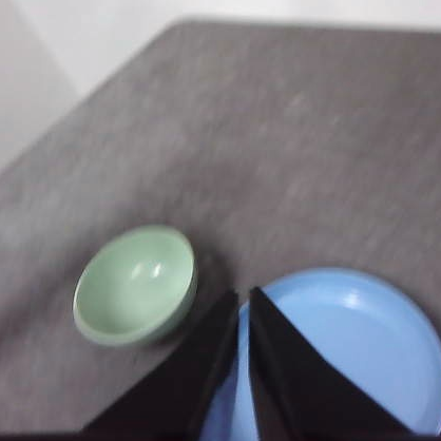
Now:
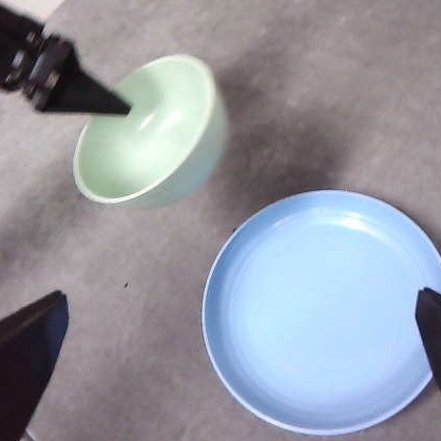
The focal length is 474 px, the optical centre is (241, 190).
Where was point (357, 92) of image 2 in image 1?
[351, 182]
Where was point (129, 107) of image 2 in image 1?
moved
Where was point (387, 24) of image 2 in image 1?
[376, 124]
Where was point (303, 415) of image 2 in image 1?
out of view
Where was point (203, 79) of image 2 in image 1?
moved
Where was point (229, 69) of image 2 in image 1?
[234, 160]
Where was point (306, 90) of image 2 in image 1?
[305, 179]
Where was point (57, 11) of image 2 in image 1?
[76, 106]
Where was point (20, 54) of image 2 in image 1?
moved
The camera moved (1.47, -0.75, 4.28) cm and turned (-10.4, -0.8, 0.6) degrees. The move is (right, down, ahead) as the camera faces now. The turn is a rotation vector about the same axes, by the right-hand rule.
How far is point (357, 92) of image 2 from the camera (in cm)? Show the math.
In image 1: (351, 182)
Lens distortion: small
With the camera's turn undone = (351, 182) rotated by (10.4, 0.8, -0.6) degrees = (360, 93)
Shift in x = 360 - 357 = 3 px, too small to triangulate
Depth ≈ 51.7 cm
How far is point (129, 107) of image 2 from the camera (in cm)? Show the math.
In image 1: it moved, so can't triangulate
Depth ≈ 41.9 cm
